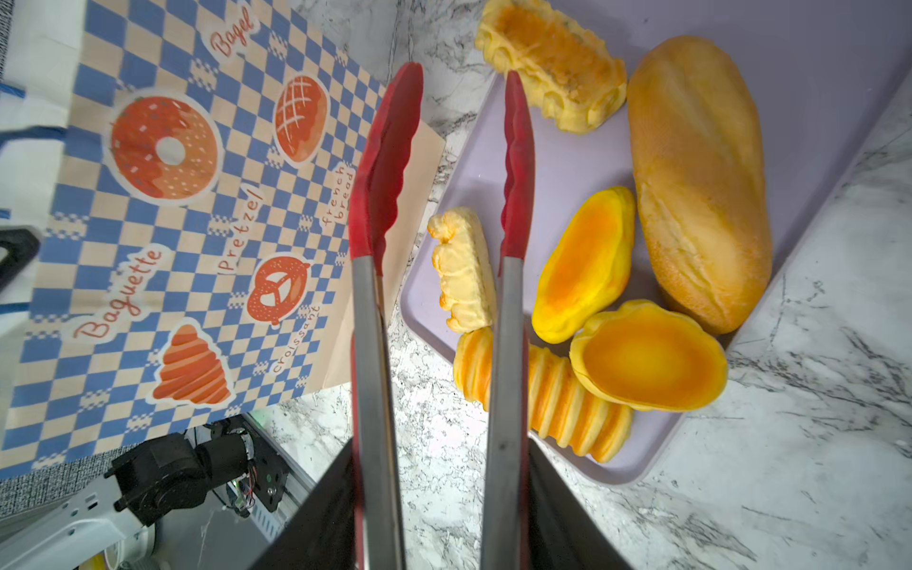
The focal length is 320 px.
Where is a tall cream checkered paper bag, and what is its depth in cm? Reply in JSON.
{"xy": [197, 222], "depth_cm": 18.7}
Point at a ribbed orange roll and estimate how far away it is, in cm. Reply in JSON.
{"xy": [568, 410], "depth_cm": 24.1}
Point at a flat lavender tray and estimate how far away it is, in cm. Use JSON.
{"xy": [568, 163], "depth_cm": 29.3}
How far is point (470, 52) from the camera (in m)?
0.36
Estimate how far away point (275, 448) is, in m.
0.48
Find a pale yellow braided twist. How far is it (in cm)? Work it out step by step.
Position in the image: (463, 271)
Edges: (452, 209), (474, 331)
Size in the image = √((474 − 452)² + (331 − 209)²) = 124 px
True size ≈ 10.4 cm
Distance from the camera = focal length × true size ÷ size in the image = 320 × 10.4 ÷ 124 = 26.8 cm
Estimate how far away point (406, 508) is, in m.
0.36
